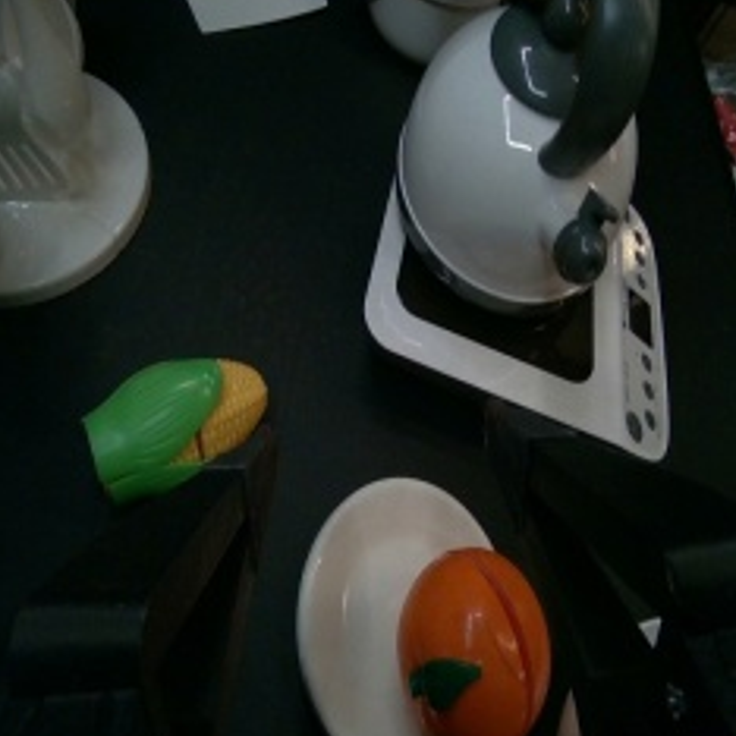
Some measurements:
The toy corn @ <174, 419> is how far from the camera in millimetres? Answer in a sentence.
In camera coordinates, the toy corn @ <174, 419> has a depth of 209 mm.

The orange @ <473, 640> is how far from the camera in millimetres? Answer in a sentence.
In camera coordinates, the orange @ <473, 640> has a depth of 178 mm.

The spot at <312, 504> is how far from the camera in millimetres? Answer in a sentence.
In camera coordinates, the spot at <312, 504> has a depth of 249 mm.

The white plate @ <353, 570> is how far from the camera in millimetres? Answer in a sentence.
In camera coordinates, the white plate @ <353, 570> has a depth of 228 mm.

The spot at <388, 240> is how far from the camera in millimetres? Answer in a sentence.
In camera coordinates, the spot at <388, 240> has a depth of 278 mm.

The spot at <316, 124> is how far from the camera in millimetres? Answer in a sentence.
In camera coordinates, the spot at <316, 124> has a depth of 347 mm.

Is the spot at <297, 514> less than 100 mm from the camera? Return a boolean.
false

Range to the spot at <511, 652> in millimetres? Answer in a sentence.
Along the camera's viewing axis, the spot at <511, 652> is 177 mm out.

